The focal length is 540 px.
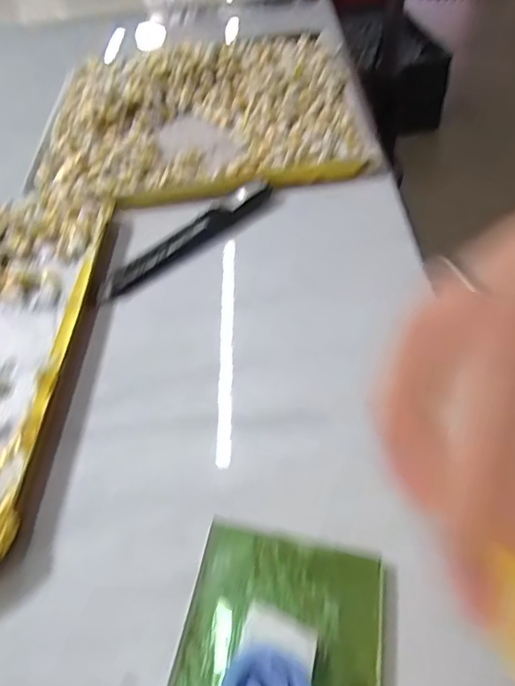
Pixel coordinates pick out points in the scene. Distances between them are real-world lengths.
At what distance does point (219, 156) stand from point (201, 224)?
0.084 meters

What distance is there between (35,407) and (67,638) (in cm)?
10.2

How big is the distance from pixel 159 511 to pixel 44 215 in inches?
8.60

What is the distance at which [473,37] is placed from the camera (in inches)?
58.61

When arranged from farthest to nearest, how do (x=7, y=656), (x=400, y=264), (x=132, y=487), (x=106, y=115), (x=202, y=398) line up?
(x=106, y=115) → (x=400, y=264) → (x=202, y=398) → (x=132, y=487) → (x=7, y=656)

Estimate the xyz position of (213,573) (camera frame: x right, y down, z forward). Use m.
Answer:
(-0.016, 0.083, 0.193)

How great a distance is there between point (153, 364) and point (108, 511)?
0.257 feet

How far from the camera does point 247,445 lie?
0.762ft

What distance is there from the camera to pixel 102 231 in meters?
0.332

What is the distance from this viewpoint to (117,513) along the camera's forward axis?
0.216 meters

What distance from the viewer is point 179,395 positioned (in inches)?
10.11

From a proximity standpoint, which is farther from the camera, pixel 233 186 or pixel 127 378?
pixel 233 186

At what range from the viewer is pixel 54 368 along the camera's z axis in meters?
0.265

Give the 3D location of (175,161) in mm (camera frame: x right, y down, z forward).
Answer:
(-58, -130, 384)

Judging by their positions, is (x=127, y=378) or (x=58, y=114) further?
(x=58, y=114)

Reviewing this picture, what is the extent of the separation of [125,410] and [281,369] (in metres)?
0.076

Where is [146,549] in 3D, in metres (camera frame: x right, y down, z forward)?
(-0.042, 0.079, 0.206)

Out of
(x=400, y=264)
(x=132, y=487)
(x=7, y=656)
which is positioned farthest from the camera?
(x=400, y=264)

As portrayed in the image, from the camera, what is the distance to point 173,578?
198 millimetres

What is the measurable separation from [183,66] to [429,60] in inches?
58.82

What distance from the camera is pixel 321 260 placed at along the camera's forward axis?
0.306 metres

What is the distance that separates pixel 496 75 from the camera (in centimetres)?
160.9

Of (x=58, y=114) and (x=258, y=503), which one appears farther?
(x=58, y=114)
